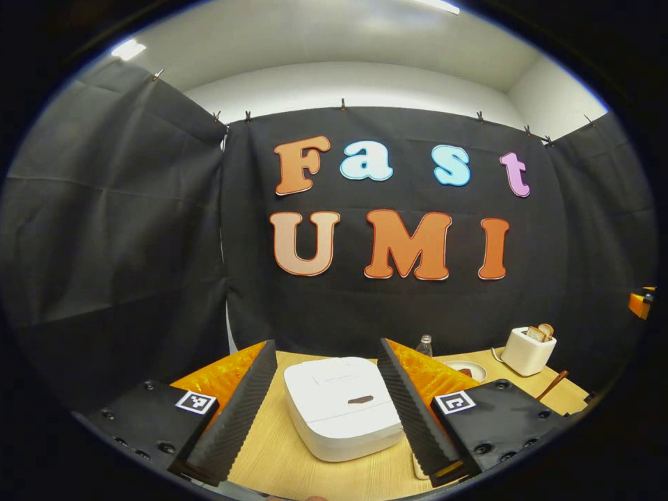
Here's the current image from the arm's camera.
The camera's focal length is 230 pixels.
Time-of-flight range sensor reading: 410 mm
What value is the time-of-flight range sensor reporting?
The time-of-flight range sensor is reporting 410 mm.
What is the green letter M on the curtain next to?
The M is orange, between U and I.
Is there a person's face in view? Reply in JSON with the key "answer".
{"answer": "no"}
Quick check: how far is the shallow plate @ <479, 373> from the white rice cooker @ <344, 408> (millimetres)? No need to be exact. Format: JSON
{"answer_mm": 603}
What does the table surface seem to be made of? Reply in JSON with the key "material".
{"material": "wood"}
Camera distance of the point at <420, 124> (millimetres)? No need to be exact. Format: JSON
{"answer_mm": 859}
